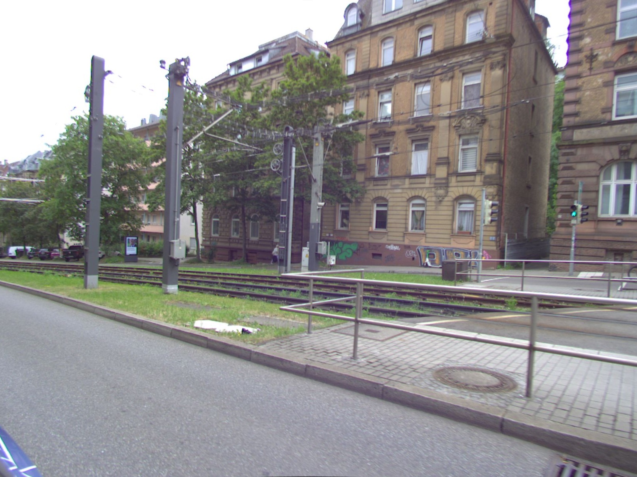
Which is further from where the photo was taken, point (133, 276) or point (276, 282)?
point (133, 276)

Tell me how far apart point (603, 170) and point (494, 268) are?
6.86 m

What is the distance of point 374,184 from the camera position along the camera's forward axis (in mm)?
26931

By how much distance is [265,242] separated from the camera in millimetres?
33566

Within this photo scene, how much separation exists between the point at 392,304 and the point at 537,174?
25919 millimetres

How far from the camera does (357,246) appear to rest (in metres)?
27.6

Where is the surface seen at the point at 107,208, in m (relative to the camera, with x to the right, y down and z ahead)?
(-20.45, -2.82, 38.08)

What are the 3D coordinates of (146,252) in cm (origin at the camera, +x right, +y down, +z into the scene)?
(-2061, 160, 4725)

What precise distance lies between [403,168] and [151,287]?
1739cm

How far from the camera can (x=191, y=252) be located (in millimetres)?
45691

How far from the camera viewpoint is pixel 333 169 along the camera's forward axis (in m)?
22.8

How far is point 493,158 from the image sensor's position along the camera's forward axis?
72.3ft

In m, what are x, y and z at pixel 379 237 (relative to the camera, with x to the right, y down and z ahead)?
(4.07, -0.07, 26.67)

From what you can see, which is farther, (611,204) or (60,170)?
(60,170)

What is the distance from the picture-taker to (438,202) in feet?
79.1

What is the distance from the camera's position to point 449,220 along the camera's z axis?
935 inches

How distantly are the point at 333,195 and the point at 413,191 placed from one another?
5.02 meters

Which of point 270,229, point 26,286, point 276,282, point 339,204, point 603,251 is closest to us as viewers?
point 26,286

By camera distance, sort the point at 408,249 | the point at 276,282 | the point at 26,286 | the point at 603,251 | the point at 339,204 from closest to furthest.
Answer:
the point at 26,286, the point at 276,282, the point at 603,251, the point at 408,249, the point at 339,204

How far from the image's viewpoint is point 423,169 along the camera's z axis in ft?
82.2

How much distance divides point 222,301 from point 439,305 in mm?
5739

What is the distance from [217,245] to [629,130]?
26.6 metres
